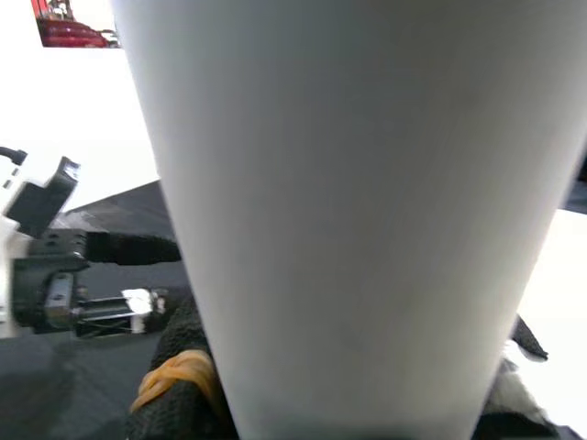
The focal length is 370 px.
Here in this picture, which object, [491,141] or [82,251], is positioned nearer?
[491,141]

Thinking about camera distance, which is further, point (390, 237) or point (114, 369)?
point (114, 369)

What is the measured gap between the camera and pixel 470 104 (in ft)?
0.124

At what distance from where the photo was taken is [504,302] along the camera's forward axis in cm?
5.4

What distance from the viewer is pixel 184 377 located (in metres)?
0.062

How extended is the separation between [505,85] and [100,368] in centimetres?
30.8

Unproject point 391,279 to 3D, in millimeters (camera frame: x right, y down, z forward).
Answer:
(12, 8, 47)

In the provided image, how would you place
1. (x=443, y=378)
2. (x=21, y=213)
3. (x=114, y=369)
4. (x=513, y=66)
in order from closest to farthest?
(x=513, y=66) < (x=443, y=378) < (x=21, y=213) < (x=114, y=369)

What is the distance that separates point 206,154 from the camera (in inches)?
1.83

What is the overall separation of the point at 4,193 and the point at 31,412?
5.87 inches

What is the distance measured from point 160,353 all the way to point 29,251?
18.2 centimetres

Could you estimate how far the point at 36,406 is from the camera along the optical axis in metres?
0.240

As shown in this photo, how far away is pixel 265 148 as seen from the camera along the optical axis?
1.67 inches

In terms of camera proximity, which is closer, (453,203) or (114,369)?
(453,203)

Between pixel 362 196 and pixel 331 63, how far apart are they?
1.5 cm

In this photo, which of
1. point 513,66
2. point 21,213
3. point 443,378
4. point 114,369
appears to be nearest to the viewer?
point 513,66

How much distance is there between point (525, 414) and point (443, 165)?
0.050 meters

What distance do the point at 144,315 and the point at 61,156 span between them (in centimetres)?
10.0

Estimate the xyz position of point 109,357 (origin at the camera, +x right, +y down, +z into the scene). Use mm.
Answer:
(-138, 107, 277)

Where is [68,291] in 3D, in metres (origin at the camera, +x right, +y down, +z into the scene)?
(-0.127, 0.043, 0.208)

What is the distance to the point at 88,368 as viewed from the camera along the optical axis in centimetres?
26.8

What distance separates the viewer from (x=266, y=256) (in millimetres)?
49

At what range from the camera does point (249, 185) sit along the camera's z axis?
45 mm
